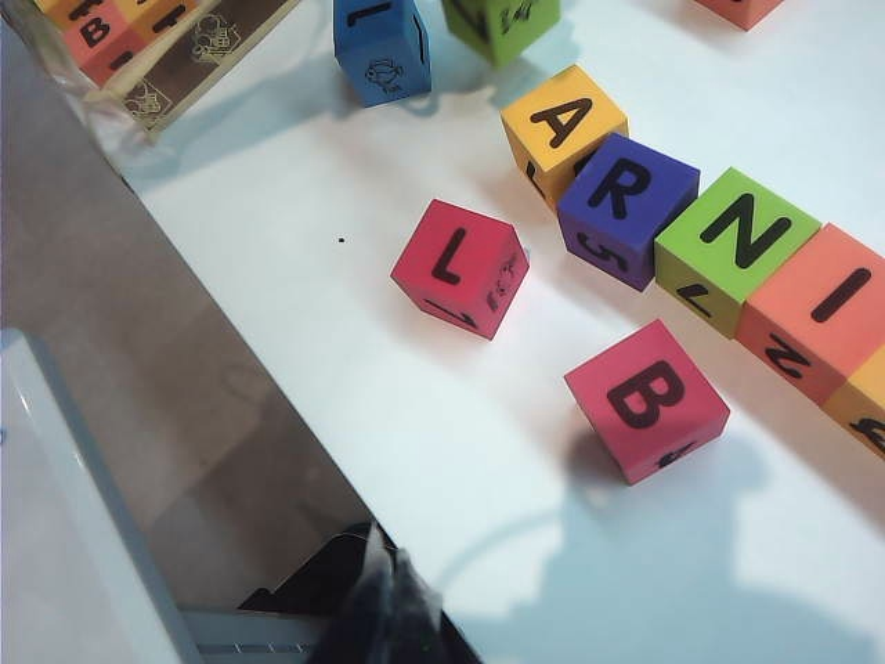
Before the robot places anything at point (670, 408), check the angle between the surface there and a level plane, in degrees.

1

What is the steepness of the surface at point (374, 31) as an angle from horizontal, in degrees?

1

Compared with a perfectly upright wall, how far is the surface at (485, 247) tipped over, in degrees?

88

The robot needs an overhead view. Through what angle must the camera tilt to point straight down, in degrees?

27

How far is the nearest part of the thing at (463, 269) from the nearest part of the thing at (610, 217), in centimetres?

2.3

